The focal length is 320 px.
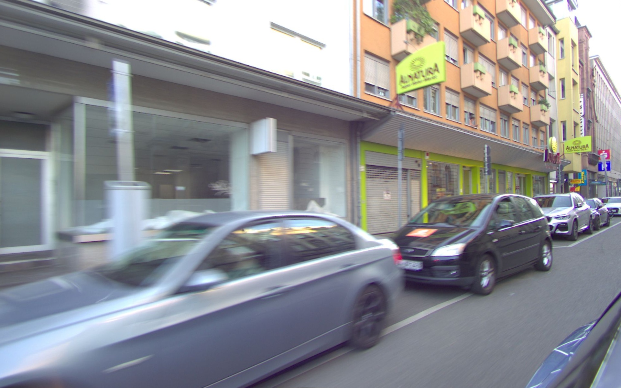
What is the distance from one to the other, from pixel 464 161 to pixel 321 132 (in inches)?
390

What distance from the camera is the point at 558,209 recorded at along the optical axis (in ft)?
36.6

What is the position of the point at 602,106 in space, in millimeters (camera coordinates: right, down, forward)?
(40627, -11020, 44073)

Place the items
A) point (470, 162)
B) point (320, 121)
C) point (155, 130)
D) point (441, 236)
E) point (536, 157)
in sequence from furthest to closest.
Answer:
point (536, 157) > point (470, 162) > point (320, 121) > point (155, 130) > point (441, 236)

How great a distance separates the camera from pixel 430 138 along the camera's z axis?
12.5 metres

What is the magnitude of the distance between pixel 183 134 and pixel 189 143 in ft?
5.45

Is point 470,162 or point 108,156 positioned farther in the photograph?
point 470,162

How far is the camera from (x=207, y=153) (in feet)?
43.3

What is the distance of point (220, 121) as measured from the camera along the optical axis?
7.81 metres

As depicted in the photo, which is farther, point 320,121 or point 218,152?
point 218,152

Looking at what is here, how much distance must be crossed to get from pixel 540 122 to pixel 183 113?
88.6 feet

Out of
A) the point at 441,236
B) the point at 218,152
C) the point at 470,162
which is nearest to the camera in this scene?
the point at 441,236

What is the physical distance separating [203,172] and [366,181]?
1126cm

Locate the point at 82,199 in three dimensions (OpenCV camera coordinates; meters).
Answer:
(-4.13, 0.17, 5.93)

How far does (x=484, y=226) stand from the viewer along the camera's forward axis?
520 centimetres

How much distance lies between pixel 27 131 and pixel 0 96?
1.92 m

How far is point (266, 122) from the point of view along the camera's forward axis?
782 cm

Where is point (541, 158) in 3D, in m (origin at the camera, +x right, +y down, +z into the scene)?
(15.44, -2.02, 21.12)

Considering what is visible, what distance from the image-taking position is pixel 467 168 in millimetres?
18070

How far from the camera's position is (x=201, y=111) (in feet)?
24.8

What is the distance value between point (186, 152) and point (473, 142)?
1241cm

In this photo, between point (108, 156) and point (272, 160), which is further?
point (108, 156)

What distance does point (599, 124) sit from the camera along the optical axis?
40074 millimetres
